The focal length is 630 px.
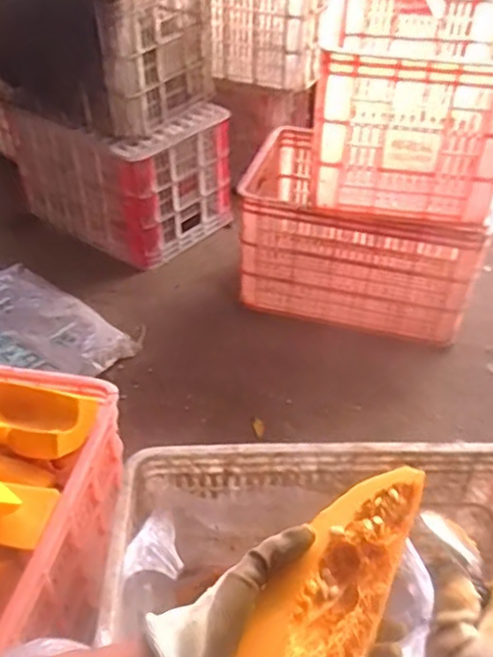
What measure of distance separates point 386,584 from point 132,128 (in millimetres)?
1277

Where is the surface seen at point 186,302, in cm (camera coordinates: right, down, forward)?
(-14.4, -5.8, 153.2)

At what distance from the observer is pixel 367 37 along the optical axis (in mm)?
1544

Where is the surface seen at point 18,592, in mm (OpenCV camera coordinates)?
(-256, 296, 667)

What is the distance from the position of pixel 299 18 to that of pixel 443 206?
2.239 ft

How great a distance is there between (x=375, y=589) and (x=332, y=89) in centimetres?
94.4

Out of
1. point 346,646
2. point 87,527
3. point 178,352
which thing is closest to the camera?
point 346,646

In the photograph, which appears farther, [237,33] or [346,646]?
[237,33]

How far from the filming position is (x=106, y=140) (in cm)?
155.1

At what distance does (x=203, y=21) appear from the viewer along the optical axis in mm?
1598

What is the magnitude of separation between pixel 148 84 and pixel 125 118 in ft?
0.295

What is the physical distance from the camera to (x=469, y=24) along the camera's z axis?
1.462m

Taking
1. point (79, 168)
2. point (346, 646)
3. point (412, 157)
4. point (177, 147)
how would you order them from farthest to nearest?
point (79, 168)
point (177, 147)
point (412, 157)
point (346, 646)

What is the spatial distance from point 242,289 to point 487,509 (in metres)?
0.783

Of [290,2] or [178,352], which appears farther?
[290,2]

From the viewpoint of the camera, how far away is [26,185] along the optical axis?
1769mm

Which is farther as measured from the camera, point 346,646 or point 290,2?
point 290,2

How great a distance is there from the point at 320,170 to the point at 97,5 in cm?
57.0

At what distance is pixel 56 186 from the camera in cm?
173.3

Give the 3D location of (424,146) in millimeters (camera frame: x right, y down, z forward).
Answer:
(306, -308, 1142)

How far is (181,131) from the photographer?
1502mm

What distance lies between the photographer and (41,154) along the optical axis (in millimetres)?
1731

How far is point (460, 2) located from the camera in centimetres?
145.5
